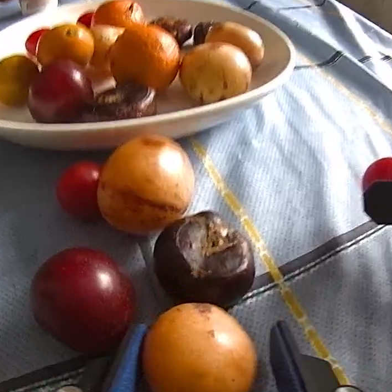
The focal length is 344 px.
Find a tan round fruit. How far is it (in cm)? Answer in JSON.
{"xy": [146, 183], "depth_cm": 12.6}
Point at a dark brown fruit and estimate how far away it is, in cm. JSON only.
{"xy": [205, 258], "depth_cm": 12.9}
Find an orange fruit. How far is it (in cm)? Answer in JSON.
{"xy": [199, 361], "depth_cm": 9.5}
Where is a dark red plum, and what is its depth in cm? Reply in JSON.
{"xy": [80, 300], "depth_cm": 10.5}
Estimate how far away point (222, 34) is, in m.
0.202
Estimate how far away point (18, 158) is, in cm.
17.8
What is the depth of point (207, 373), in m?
0.095
